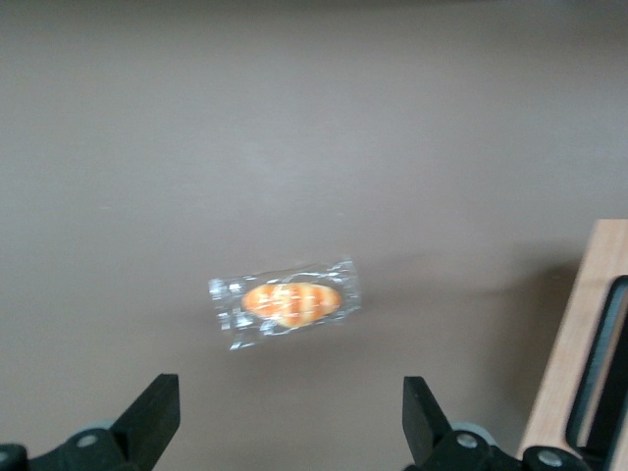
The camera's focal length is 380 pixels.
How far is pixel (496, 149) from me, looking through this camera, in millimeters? 568 mm
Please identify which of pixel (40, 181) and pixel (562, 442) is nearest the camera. pixel (562, 442)
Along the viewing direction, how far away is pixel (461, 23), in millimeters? 549 mm
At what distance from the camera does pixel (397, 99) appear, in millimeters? 551 mm
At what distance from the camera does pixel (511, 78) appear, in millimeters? 561 mm
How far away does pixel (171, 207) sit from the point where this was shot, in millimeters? 535 mm
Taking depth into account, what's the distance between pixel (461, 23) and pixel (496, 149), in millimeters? 190 mm
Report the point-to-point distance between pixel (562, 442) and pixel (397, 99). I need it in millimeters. 453 mm
